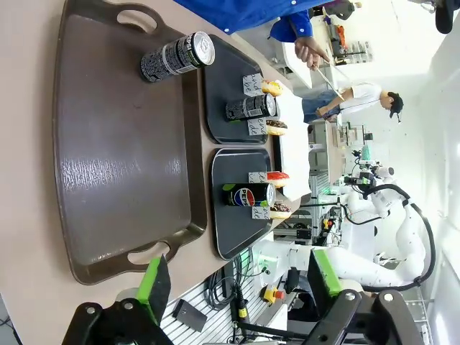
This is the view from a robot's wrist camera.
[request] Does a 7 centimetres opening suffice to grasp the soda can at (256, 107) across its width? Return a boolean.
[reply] true
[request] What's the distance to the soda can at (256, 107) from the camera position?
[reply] Roughly 55.6 centimetres from the viewpoint.
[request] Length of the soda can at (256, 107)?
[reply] About 11.4 centimetres, I think.
